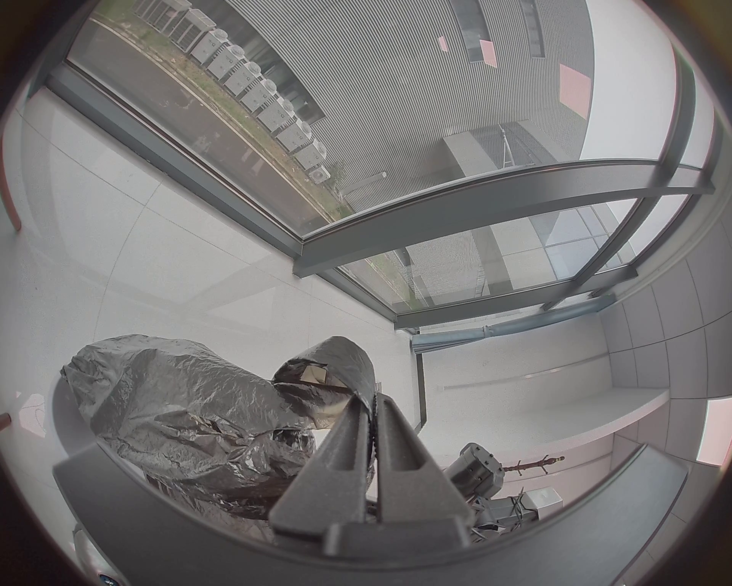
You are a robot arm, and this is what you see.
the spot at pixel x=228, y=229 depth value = 61.2 cm
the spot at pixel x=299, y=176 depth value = 60.0 cm
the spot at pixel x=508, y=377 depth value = 215.2 cm
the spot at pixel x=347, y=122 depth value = 49.4 cm
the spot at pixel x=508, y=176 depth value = 55.6 cm
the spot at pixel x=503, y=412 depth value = 203.7 cm
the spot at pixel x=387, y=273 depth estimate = 127.1 cm
